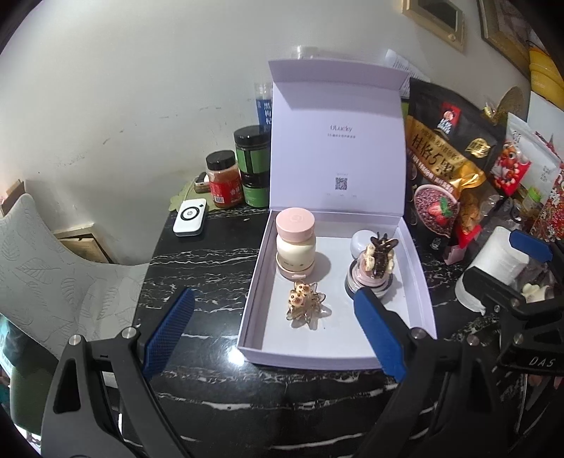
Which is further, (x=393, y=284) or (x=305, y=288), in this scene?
(x=393, y=284)

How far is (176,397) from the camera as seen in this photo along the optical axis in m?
0.19

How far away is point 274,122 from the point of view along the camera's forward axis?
32.5 centimetres

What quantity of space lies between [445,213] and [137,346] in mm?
388

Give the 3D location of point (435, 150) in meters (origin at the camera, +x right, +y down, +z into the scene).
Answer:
(0.266, -0.126, 0.270)

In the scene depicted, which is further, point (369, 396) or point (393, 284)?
point (393, 284)

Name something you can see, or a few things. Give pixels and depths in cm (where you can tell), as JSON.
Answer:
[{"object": "white charger", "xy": [189, 217], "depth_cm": 41.4}, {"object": "pink cap", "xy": [295, 222], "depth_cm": 27.3}, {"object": "white round case", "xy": [361, 240], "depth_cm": 31.2}, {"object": "gold flower clip", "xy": [305, 305], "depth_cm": 25.0}, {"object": "white paper roll", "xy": [494, 268]}, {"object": "brown hair clip", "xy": [381, 255], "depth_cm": 24.2}]

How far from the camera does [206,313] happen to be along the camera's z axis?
0.28 m

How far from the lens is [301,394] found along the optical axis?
193mm

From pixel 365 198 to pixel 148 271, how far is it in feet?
1.30

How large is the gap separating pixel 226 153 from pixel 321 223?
0.23m

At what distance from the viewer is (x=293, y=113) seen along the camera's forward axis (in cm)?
31.7

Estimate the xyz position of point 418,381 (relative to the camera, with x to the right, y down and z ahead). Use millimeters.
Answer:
(44, 48, 42)

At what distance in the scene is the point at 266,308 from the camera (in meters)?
0.28

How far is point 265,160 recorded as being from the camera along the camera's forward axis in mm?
373

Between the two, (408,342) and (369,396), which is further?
(369,396)

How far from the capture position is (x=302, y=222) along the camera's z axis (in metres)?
0.27

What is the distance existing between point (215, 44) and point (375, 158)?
40.6cm
